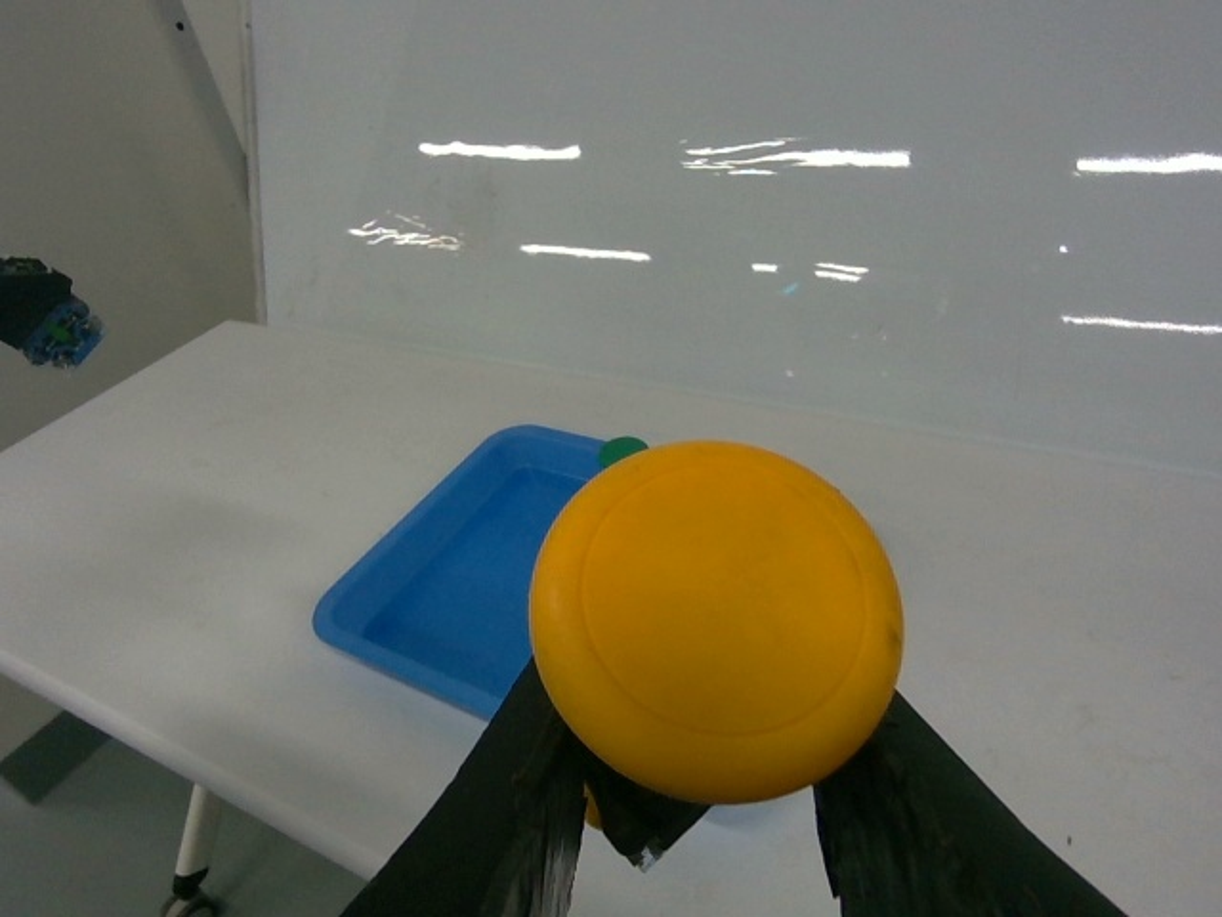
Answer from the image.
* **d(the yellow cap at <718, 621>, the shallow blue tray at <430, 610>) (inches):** 20.2
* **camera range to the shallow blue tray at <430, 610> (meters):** 0.555
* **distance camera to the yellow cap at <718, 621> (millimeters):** 71
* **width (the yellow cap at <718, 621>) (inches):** 1.4
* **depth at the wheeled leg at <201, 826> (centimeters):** 106.0
